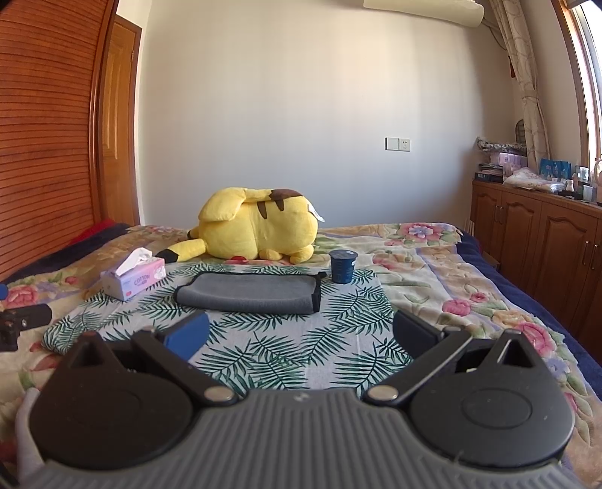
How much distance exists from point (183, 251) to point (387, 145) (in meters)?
1.410

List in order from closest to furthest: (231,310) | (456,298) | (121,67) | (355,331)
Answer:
(355,331), (231,310), (456,298), (121,67)

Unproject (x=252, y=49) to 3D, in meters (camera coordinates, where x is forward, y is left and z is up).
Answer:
(1.496, 0.336, 1.318)

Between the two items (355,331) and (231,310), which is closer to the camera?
(355,331)

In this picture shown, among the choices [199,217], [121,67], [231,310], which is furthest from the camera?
[121,67]

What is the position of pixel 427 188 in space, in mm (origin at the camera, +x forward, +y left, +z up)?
(1681, -826, 389)

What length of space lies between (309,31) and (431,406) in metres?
2.009

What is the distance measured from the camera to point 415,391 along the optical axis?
2.23 inches

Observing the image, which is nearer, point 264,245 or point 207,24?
point 264,245

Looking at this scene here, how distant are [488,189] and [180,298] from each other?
1.735 m

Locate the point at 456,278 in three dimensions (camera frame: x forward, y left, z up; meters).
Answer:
(0.672, -0.416, -0.085)

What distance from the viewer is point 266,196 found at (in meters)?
0.826

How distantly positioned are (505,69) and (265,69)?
177.3 centimetres

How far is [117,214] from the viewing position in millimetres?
1608

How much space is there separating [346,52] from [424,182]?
3.294 feet

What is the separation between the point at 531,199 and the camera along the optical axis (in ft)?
3.304

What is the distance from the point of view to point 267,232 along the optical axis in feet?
2.666

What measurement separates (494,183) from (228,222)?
1524mm

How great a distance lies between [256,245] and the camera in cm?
82.2

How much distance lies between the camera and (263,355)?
379mm

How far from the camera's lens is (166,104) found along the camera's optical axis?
164.2 centimetres

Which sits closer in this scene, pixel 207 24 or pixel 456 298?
pixel 456 298

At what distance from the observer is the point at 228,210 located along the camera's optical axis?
0.785 metres
